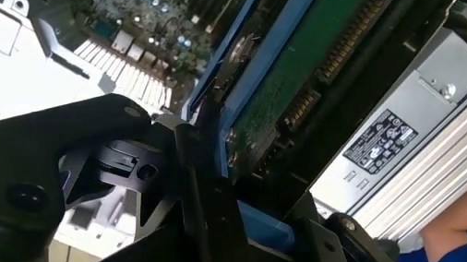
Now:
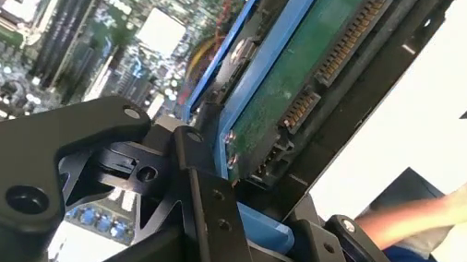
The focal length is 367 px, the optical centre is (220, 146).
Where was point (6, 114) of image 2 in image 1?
[155, 58]
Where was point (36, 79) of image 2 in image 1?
[192, 19]
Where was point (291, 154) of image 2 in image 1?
moved
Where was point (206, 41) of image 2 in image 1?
out of view
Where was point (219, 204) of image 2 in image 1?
on the gripper
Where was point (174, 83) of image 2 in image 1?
hidden
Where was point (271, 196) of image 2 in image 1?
moved
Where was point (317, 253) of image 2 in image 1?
on the gripper
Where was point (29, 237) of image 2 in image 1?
on the gripper
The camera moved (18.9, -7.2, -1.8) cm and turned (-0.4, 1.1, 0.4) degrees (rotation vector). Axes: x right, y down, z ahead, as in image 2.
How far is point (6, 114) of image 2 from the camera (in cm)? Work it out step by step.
Same point in image 1: (155, 58)
Lens distortion: small
Corrected for the turn = (155, 58) rotated by (0.4, -1.1, -0.4) degrees = (147, 55)
Disparity in x = 147 - 6 = 141 px
Pixels from centre = 147 - 220 = -73 px
Depth = (focal length × move right - pixels from centre × move ahead) / disparity = (367 × 18.9 - (-73) × (-1.8)) / 141 = (6936.3 - 131.4) / 141 = 6804.9 / 141 = 48.3 cm
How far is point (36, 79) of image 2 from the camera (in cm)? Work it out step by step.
Same point in image 1: (192, 19)
Lens distortion: small
Corrected for the turn = (192, 19) rotated by (0.4, -1.1, -0.4) degrees = (184, 16)
Disparity in x = 184 - 36 = 148 px
Pixels from centre = 184 - 220 = -36 px
Depth = (focal length × move right - pixels from centre × move ahead) / disparity = (367 × 18.9 - (-36) × (-1.8)) / 148 = (6936.3 - 64.8) / 148 = 6871.5 / 148 = 46.4 cm
